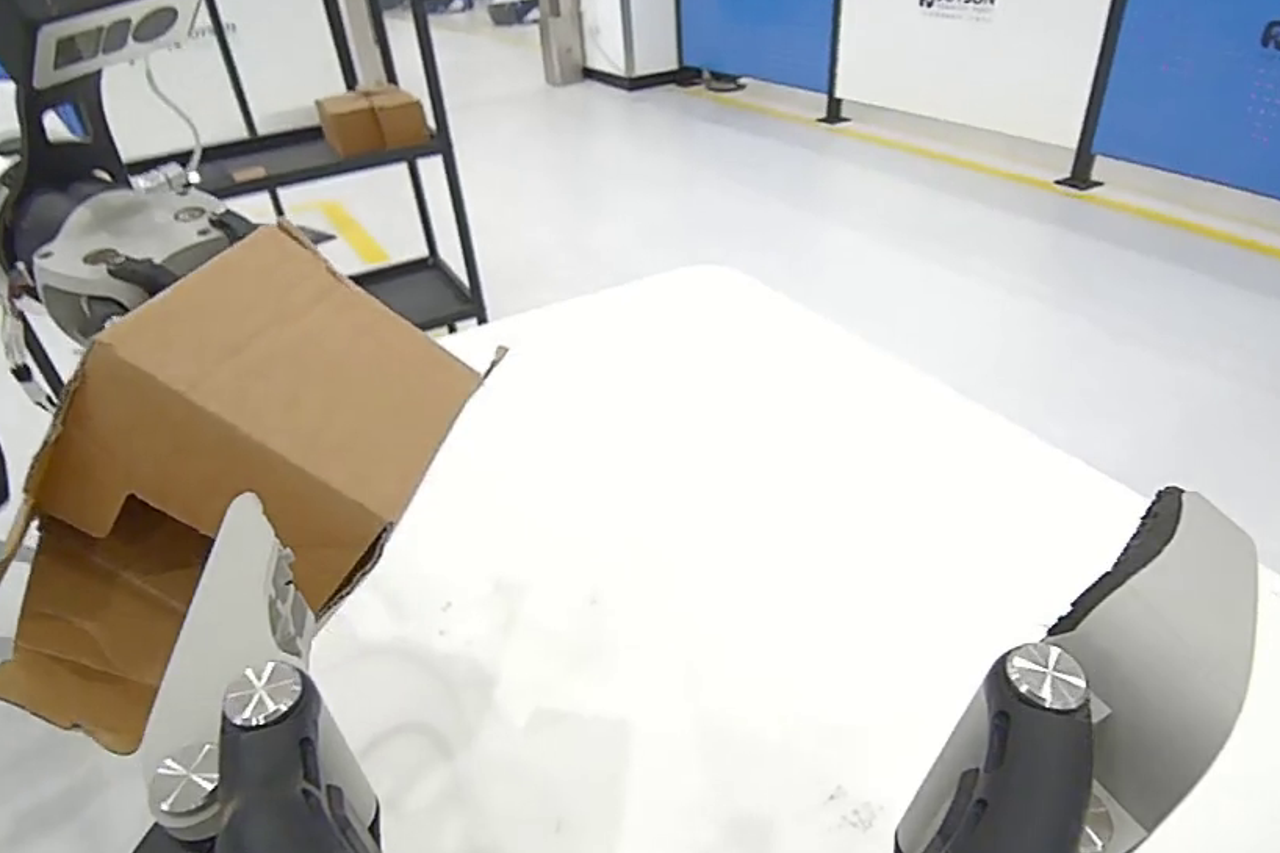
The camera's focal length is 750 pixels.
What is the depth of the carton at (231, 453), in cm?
21.8
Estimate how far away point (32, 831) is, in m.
1.044
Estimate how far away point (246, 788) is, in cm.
7.7
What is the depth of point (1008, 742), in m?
0.072
